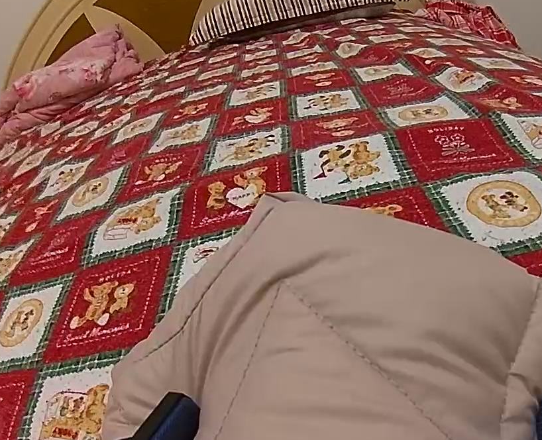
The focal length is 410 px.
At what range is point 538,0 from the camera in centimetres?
134.4

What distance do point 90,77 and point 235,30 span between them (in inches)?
17.55

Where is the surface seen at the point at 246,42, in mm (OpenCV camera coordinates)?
(-95, -537, 1161)

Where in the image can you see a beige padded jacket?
(361, 384)

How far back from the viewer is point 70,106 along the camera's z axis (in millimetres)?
1094

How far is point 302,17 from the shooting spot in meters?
1.135

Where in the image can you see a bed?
[427,139]

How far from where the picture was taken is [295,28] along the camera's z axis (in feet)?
3.793

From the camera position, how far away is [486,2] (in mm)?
1373

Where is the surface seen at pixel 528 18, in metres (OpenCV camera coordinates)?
(1.056, -0.954, 1.395)

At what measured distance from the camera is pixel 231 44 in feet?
3.889

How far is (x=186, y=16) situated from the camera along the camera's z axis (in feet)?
4.657

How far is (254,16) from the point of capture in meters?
1.135
